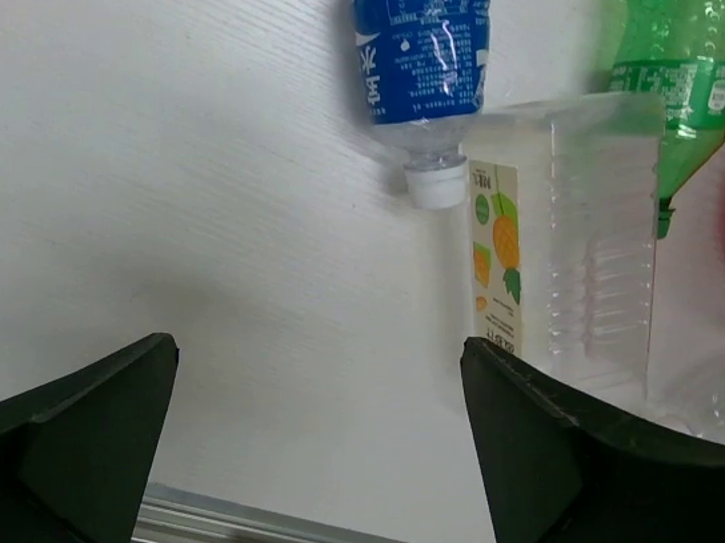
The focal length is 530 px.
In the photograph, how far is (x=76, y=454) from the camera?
92 millimetres

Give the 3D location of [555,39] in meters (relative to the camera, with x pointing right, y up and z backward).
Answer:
(0.108, 0.131, -0.303)

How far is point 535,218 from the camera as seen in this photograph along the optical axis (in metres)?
0.253

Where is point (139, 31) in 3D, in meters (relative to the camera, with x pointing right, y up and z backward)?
(-0.109, 0.117, -0.252)

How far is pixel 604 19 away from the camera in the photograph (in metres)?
0.307

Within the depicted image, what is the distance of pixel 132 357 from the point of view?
12.1 centimetres

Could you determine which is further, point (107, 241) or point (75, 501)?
point (107, 241)

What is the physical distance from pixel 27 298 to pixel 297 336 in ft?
0.496

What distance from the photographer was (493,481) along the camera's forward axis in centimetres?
12.0

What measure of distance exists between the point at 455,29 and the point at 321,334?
0.181m

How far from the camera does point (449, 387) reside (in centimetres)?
35.2

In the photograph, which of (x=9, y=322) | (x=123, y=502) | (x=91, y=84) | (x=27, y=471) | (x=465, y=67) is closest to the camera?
(x=27, y=471)

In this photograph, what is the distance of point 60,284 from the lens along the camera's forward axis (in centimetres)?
27.5

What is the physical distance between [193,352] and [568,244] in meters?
0.213

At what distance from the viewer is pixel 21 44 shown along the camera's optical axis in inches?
9.50

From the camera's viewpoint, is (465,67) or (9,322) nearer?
(465,67)

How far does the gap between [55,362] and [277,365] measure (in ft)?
0.417

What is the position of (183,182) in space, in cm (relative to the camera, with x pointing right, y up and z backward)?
(-9.6, 4.7, -27.6)

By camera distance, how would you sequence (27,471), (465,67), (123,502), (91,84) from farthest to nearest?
1. (91,84)
2. (465,67)
3. (123,502)
4. (27,471)

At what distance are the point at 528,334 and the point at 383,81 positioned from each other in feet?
0.477

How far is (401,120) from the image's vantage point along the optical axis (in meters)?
0.244

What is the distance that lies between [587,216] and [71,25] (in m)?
0.263

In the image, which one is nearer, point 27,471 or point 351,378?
point 27,471
